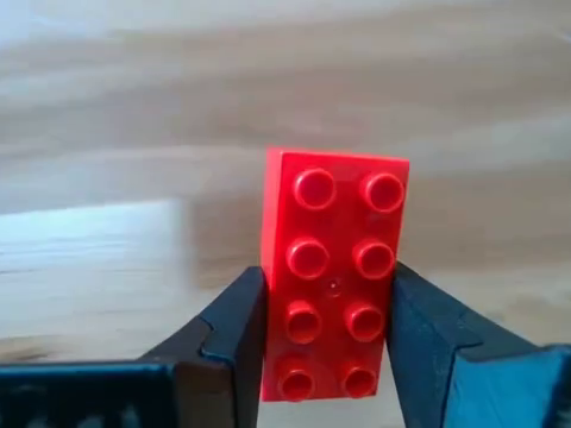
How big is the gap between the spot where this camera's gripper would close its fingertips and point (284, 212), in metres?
0.032

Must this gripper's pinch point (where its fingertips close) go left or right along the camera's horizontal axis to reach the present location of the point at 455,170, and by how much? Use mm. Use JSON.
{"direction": "right", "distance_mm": 43}

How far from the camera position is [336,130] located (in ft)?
0.392

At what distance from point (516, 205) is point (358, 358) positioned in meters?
0.073

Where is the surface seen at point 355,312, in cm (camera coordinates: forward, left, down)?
(8.8, -1.6, 2.2)

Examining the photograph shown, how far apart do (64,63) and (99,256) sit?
62mm

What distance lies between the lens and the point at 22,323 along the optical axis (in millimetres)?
133

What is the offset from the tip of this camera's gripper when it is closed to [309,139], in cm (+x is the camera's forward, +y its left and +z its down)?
(1.1, 0.2, -4.2)

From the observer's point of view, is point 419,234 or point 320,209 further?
point 419,234

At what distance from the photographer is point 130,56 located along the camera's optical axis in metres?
0.118

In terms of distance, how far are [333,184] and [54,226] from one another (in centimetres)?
9.8

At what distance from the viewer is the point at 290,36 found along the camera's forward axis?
116 millimetres

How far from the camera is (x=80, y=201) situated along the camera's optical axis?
12.5cm

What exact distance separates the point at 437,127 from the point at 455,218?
2.9 cm

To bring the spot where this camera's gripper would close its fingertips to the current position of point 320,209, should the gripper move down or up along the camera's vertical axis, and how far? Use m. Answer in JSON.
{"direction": "up", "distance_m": 0.019}

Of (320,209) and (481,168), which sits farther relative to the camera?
(481,168)

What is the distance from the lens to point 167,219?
12.5 cm

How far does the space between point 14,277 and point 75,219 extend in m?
0.031

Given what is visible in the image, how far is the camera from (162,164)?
123 millimetres

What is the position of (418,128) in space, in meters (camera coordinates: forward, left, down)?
(0.119, -0.041, -0.026)

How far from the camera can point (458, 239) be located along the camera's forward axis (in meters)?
0.124

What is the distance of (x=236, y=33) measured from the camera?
0.380ft

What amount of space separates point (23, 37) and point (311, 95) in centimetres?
9.1

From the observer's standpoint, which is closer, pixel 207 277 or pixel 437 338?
pixel 437 338

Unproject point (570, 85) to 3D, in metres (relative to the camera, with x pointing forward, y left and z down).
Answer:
(0.116, -0.086, -0.039)
